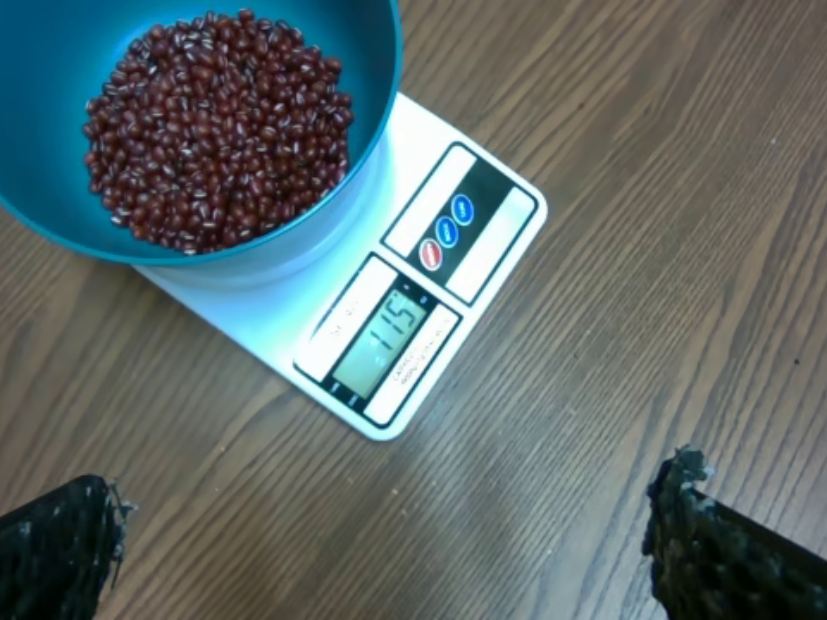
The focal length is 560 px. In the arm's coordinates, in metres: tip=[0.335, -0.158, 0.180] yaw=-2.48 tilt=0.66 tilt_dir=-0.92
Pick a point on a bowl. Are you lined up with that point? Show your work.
Bowl: at (33, 50)
Where the gripper would land if it went straight down: (384, 456)
Gap right in the picture ≈ -0.148 m
Gap up in the picture ≈ 0.168 m
Picture right, in the arm's axes = (cos(yaw), sin(yaw)) = (cos(-2.48), sin(-2.48)) = (-0.789, -0.614)
Picture up, in the arm's axes = (-sin(yaw), cos(yaw)) = (0.614, -0.789)
Move = gap right * picture right + gap up * picture up = -0.148 * (-0.789, -0.614) + 0.168 * (0.614, -0.789) = (0.220, -0.042) m
Goal = tip + move = (0.335, -0.158) + (0.220, -0.042) = (0.555, -0.200) m
Distance to move = sqrt(0.220^2 + (-0.042)^2) = 0.224 m
Lined up (within 0.02 m)? 0.224 >= 0.02, so no
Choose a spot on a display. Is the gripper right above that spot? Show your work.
Display: at (381, 338)
Where the gripper would land if it went straight down: (384, 456)
Gap right in the picture ≈ -0.002 m
Gap up in the picture ≈ 0.056 m
Picture right, in the arm's axes = (cos(yaw), sin(yaw)) = (cos(-2.48), sin(-2.48)) = (-0.789, -0.614)
Picture up, in the arm's axes = (-sin(yaw), cos(yaw)) = (0.614, -0.789)
Move = gap right * picture right + gap up * picture up = -0.002 * (-0.789, -0.614) + 0.056 * (0.614, -0.789) = (0.036, -0.043) m
Goal = tip + move = (0.335, -0.158) + (0.036, -0.043) = (0.371, -0.201) m
Distance to move = sqrt(0.036^2 + (-0.043)^2) = 0.056 m
Lined up (within 0.02 m)? 0.056 >= 0.02, so no
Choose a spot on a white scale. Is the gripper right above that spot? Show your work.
White scale: at (355, 300)
Where the gripper would land if it went straight down: (384, 456)
Gap right in the picture ≈ -0.015 m
Gap up in the picture ≈ 0.074 m
Picture right, in the arm's axes = (cos(yaw), sin(yaw)) = (cos(-2.48), sin(-2.48)) = (-0.789, -0.614)
Picture up, in the arm's axes = (-sin(yaw), cos(yaw)) = (0.614, -0.789)
Move = gap right * picture right + gap up * picture up = -0.015 * (-0.789, -0.614) + 0.074 * (0.614, -0.789) = (0.057, -0.049) m
Goal = tip + move = (0.335, -0.158) + (0.057, -0.049) = (0.392, -0.207) m
Distance to move = sqrt(0.057^2 + (-0.049)^2) = 0.075 m
Lined up (within 0.02 m)? 0.075 >= 0.02, so no
